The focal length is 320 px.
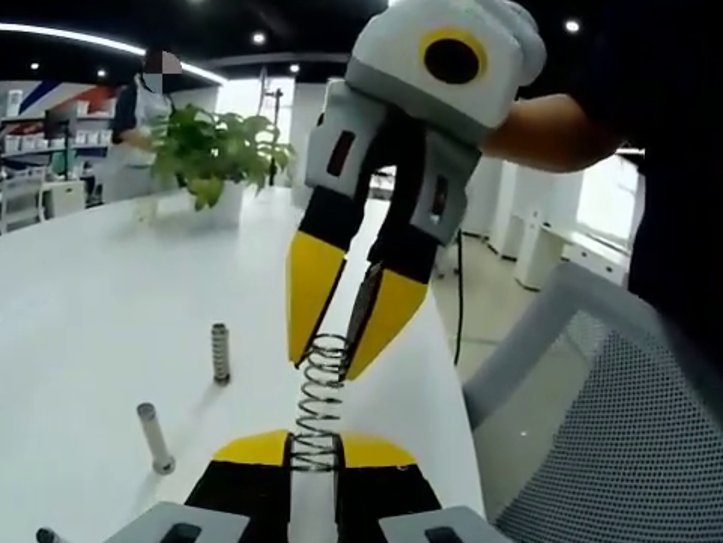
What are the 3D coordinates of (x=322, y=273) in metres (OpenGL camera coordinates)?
(-0.014, -0.001, -0.116)

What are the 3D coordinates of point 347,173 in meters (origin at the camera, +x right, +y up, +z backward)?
(-0.005, 0.041, -0.130)

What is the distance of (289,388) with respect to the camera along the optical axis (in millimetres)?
260

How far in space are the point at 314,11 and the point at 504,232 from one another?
398.7 centimetres

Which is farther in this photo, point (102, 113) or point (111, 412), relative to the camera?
point (102, 113)

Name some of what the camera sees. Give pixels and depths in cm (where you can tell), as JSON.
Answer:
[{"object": "spring", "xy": [319, 400]}, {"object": "potted plant", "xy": [214, 151], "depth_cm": 66.8}]

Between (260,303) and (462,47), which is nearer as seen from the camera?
(462,47)

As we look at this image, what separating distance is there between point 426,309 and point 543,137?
0.952ft

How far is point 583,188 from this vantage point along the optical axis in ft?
12.272

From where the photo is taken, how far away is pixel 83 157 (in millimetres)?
3207

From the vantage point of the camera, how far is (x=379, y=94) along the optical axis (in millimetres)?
138

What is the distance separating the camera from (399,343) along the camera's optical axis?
36.3 centimetres

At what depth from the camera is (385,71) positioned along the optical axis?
0.121 metres

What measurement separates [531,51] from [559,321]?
0.226 meters

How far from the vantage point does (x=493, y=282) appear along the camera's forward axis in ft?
11.433

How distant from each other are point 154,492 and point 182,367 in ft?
0.453

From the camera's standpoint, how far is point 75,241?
0.524 meters
